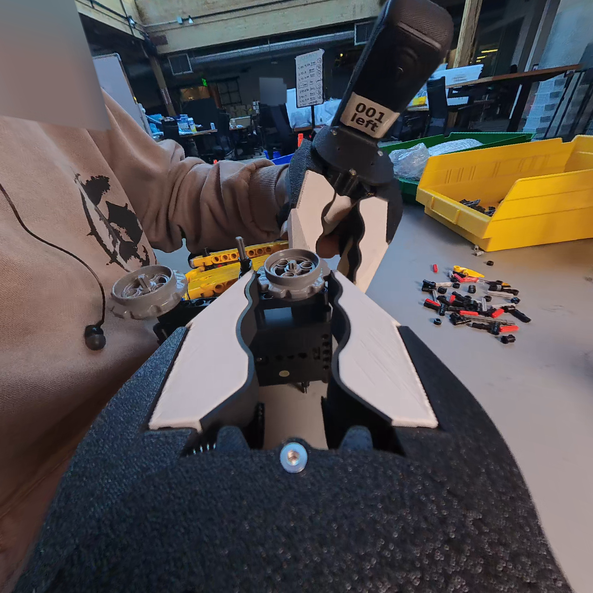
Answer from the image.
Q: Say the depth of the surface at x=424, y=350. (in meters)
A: 0.083 m or so.
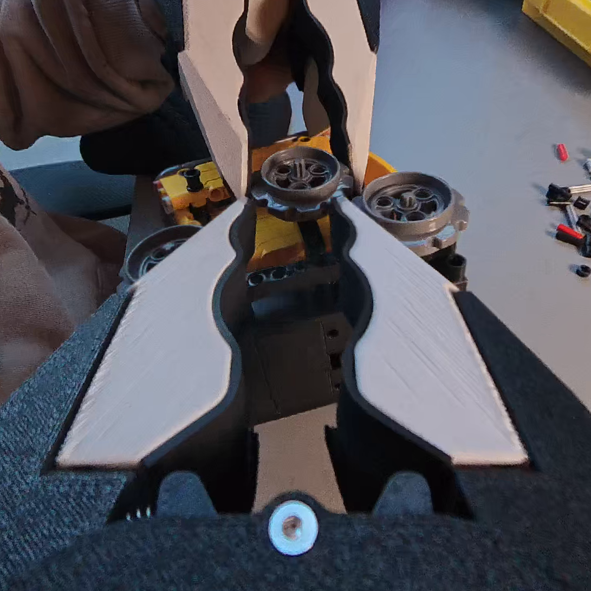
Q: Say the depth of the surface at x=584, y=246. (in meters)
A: 0.282 m or so.
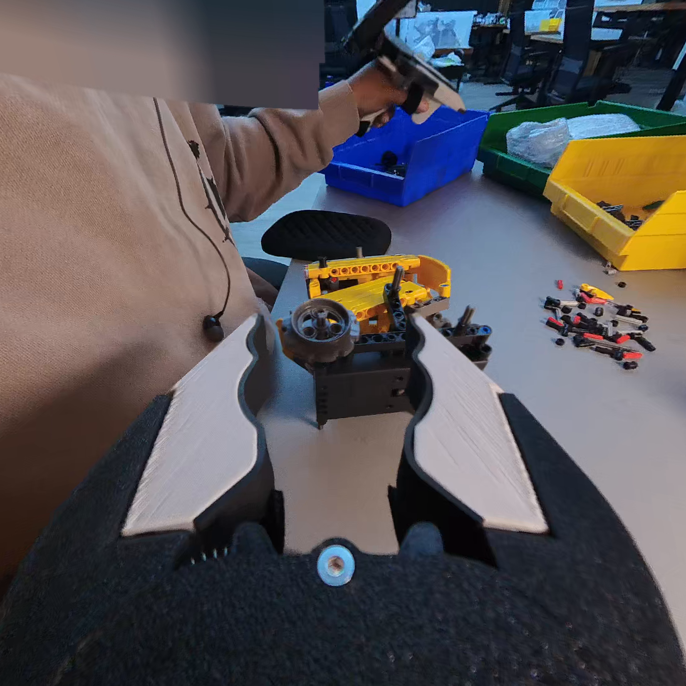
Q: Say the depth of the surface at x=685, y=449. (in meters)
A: 0.251 m or so.
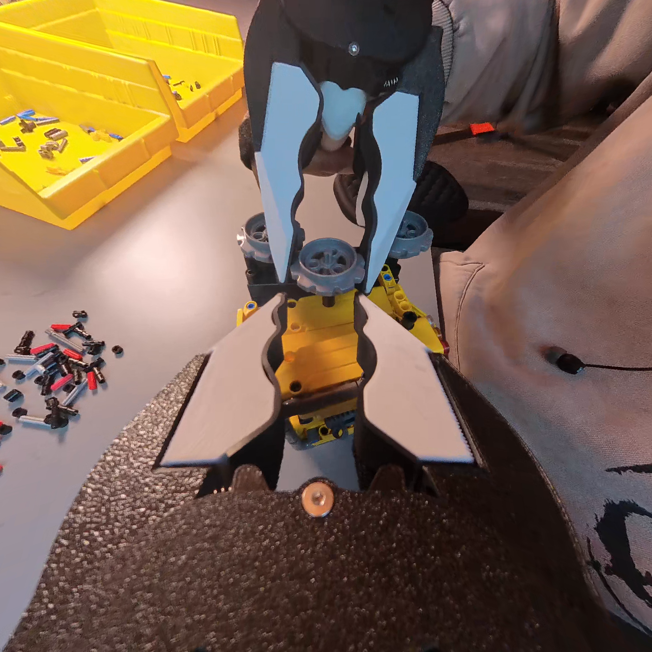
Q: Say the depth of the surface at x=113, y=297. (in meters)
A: 0.278 m or so.
